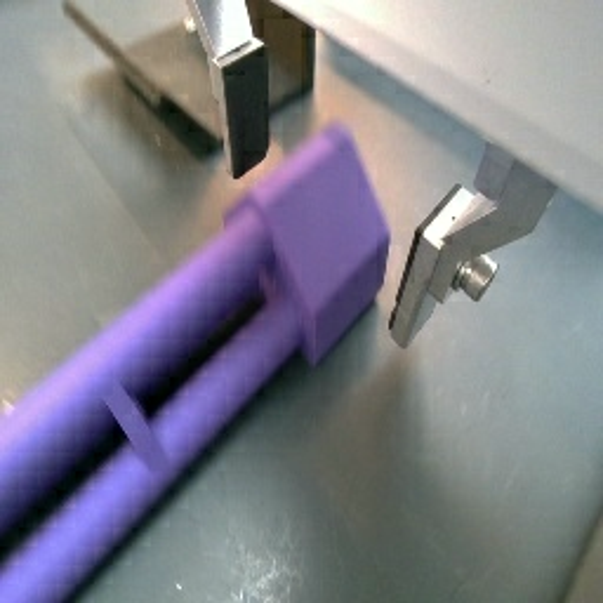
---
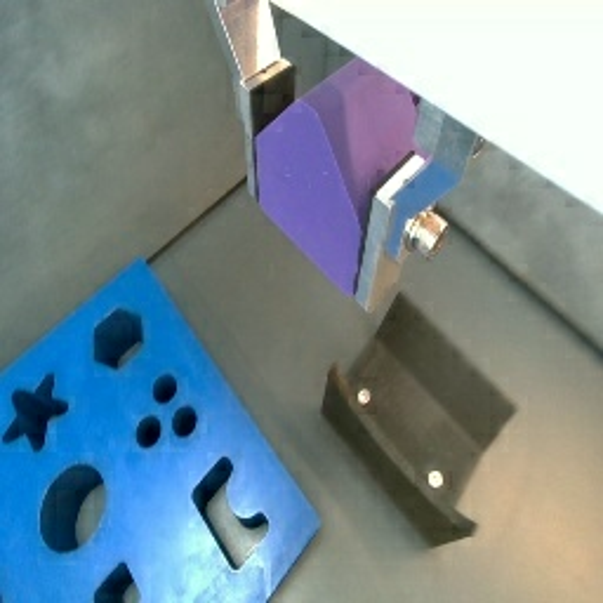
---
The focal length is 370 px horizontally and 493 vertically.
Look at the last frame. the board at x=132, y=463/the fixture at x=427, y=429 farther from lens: the fixture
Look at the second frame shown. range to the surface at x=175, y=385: 0.298 meters
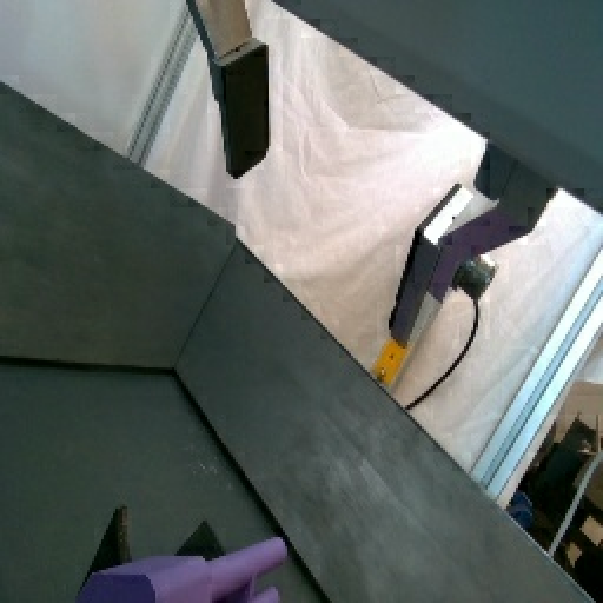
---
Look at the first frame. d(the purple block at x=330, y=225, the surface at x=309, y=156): 0.018 meters
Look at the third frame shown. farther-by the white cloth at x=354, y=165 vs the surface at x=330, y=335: 0.124 meters
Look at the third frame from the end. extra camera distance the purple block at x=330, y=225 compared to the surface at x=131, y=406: 0.023 meters
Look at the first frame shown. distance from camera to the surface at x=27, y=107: 0.239 meters
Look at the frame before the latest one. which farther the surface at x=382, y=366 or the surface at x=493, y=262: the surface at x=493, y=262
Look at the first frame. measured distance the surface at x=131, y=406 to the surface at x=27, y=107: 0.223 meters
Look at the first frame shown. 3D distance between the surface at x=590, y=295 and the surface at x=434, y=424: 0.089 meters
